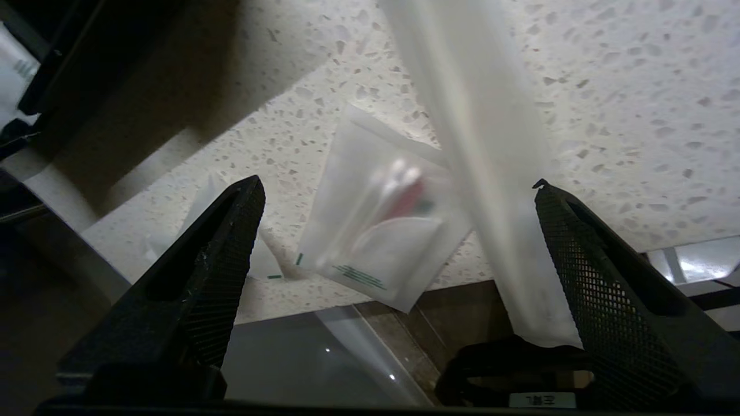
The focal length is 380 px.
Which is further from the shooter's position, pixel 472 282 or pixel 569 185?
pixel 472 282

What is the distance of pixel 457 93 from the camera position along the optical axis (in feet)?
0.436

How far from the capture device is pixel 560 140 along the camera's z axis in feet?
0.424

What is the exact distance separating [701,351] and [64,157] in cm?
32.1

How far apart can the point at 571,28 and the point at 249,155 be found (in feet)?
0.475

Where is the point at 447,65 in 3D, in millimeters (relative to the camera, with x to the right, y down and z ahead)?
(27, -50, 129)

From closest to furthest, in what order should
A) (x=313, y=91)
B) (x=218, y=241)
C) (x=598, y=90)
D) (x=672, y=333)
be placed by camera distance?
1. (x=672, y=333)
2. (x=218, y=241)
3. (x=598, y=90)
4. (x=313, y=91)

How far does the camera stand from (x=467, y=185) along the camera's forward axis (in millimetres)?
149

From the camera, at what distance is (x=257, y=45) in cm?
15.2

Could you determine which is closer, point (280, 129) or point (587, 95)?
point (587, 95)

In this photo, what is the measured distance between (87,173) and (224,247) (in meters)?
0.215

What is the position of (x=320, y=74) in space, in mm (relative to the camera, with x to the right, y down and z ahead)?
(-19, -53, 149)

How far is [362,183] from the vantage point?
0.165 meters

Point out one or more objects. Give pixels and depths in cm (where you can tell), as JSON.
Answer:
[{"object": "long pale wrapped stick", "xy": [485, 151], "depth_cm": 14.0}, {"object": "counter", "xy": [607, 86], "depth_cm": 11.5}, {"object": "small clear sachet", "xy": [381, 225]}]

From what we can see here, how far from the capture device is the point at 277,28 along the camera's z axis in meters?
0.144

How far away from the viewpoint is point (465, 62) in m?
0.126

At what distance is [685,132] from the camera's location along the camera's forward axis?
0.115m
